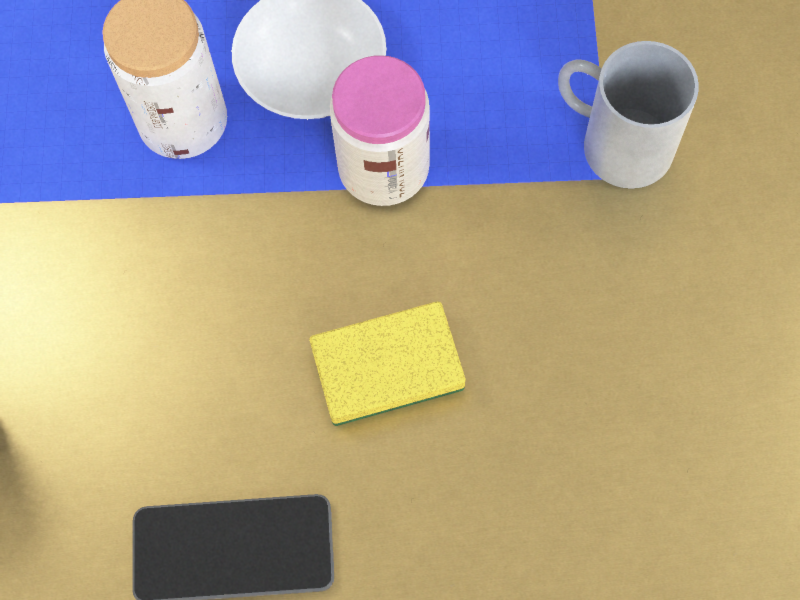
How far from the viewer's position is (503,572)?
1.03m

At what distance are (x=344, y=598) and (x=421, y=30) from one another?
517 millimetres

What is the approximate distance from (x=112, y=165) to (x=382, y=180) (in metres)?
0.25

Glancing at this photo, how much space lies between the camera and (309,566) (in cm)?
102.9

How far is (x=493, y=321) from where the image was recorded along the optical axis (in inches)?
43.56

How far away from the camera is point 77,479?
3.498ft

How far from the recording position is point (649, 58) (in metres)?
1.09

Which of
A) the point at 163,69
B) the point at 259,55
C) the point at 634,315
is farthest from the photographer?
the point at 259,55

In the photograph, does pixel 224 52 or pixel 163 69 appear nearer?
pixel 163 69

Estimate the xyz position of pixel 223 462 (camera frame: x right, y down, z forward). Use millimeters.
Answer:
(-144, 132, 1069)

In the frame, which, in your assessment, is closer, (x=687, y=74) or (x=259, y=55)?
(x=687, y=74)

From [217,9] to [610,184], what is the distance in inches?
15.67

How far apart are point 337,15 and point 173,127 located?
0.20 metres

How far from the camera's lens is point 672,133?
3.479 ft

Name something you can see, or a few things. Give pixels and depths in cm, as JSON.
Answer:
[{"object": "mug", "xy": [640, 97], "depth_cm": 114.7}]

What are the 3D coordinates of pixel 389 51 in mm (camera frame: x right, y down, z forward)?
(-10, -227, 1198)

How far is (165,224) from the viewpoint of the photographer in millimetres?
1144

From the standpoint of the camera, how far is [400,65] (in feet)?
3.43
